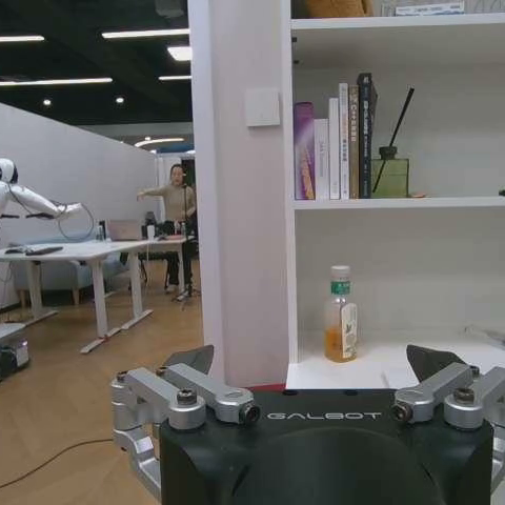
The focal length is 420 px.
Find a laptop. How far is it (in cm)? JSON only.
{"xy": [118, 228], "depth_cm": 464.6}
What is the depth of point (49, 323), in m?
3.798
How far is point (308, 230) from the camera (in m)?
1.075
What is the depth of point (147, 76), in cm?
623.1
